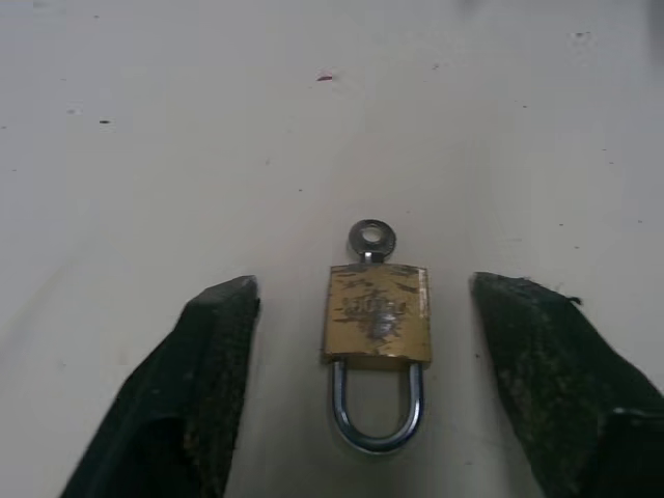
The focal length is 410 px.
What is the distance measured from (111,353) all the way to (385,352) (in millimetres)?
66

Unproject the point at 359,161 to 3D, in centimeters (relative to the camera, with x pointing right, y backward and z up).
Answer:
(0.9, -12.7, 2.8)

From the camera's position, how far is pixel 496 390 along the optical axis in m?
0.092

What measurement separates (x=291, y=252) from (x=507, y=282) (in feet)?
0.181

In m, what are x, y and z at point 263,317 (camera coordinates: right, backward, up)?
(-0.017, -0.102, -0.017)

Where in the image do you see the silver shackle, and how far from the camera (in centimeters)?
[379, 408], 9.1 centimeters

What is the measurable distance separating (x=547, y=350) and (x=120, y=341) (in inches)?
3.70

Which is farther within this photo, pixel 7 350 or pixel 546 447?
pixel 7 350

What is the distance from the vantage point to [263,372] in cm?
9.5

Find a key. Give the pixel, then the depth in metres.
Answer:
(370, 239), 0.109 metres

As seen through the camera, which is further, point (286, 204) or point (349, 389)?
point (286, 204)

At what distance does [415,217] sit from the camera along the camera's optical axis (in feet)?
0.379

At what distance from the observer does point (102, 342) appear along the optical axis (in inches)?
3.93

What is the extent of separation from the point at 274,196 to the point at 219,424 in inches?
2.69

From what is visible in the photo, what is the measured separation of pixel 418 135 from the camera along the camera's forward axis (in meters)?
0.131

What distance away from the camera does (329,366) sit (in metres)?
0.095

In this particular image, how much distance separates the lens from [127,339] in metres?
0.100

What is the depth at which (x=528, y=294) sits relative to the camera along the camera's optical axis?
3.28 inches

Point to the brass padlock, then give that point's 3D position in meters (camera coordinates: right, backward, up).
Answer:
(376, 314), at (0.010, -0.092, -0.014)

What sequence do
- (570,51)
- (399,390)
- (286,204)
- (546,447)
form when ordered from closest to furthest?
(546,447) < (399,390) < (286,204) < (570,51)
